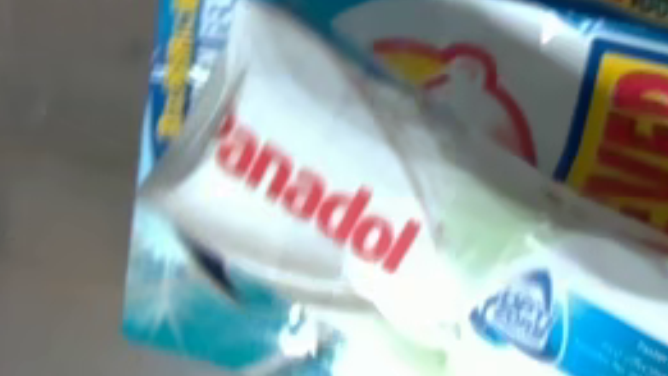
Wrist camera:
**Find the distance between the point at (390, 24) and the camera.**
The point at (390, 24) lies at roughly 0.178 m from the camera.

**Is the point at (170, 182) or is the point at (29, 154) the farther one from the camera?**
In terms of distance to the camera, between the point at (170, 182) and the point at (29, 154) the larger belongs to the point at (29, 154).

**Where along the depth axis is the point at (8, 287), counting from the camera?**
The depth of the point at (8, 287) is 0.259 m.

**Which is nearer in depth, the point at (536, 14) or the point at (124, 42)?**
Between the point at (536, 14) and the point at (124, 42), the lens is nearest to the point at (536, 14).

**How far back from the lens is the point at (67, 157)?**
Measured from the camera, the point at (67, 157) is 0.242 m away.

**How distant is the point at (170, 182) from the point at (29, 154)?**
Measured in 3D, the distance from the point at (29, 154) to the point at (170, 182) is 0.089 m.

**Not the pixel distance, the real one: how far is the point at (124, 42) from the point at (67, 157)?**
Measured point to point, the point at (124, 42) and the point at (67, 157) are 0.038 m apart.

